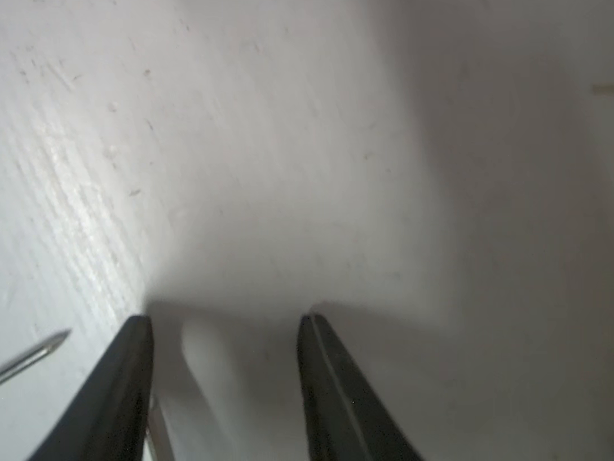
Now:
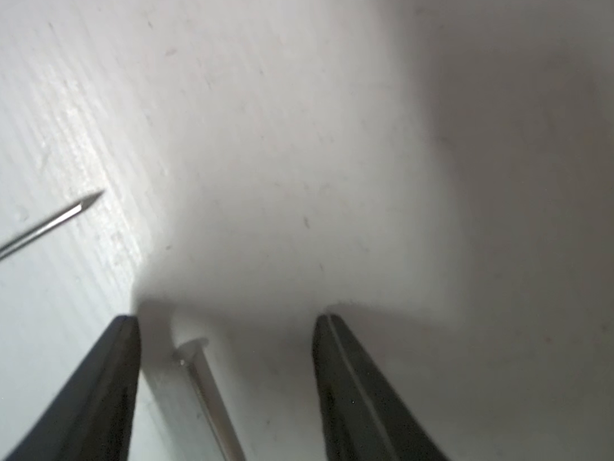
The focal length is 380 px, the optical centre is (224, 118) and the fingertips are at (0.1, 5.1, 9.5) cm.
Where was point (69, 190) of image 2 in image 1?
[35, 326]
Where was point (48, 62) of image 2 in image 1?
[16, 201]
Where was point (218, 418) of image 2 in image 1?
out of view
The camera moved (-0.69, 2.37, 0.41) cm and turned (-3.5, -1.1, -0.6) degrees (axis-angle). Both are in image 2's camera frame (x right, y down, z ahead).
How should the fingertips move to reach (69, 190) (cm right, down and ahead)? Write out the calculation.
In image 1: (35, 326)
Lens distortion: small, but non-square pixels can throw off triangulation
Estimated depth ≈ 8.9 cm
Right of the camera = (x - centre x) × depth / focal length = (69 - 224) × 8.9 / 380 = -3.6 cm
Down from the camera = (y - centre y) × depth / focal length = (190 - 118) × 8.9 / 380 = 1.7 cm
From the fingertips = (right, down, depth) - fingertips = (-3.6, 1.7, 8.9) - (0.1, 5.1, 9.5) = (-3.7, -3.4, -0.6) cm
Would the fingertips close on that exact spot? no
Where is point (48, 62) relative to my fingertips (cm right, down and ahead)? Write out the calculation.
In image 1: (16, 201)
Lens distortion: small, but non-square pixels can throw off triangulation
Estimated depth ≈ 8.6 cm
Right of the camera = (x - centre x) × depth / focal length = (48 - 224) × 8.6 / 380 = -4.0 cm
Down from the camera = (y - centre y) × depth / focal length = (62 - 118) × 8.6 / 380 = -1.3 cm
From the fingertips = (right, down, depth) - fingertips = (-4.0, -1.3, 8.6) - (0.1, 5.1, 9.5) = (-4.1, -6.4, -0.9) cm
Would the fingertips close on that exact spot? no
